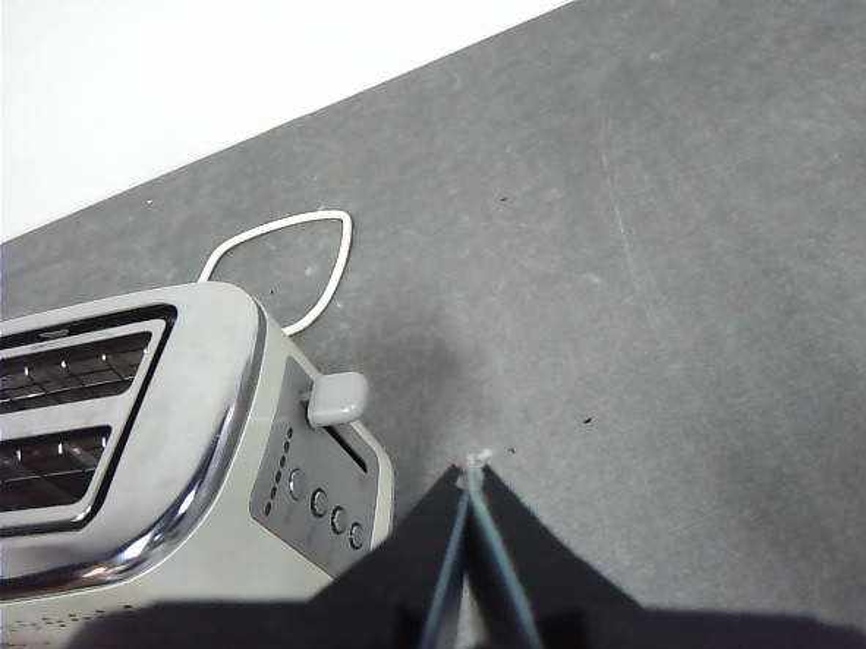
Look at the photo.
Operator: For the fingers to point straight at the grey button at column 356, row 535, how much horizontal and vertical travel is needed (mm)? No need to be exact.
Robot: 65 to the left and 145 down
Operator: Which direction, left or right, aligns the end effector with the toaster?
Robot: left
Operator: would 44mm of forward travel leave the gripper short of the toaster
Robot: Yep.
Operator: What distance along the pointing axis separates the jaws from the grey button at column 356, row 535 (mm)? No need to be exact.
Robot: 174
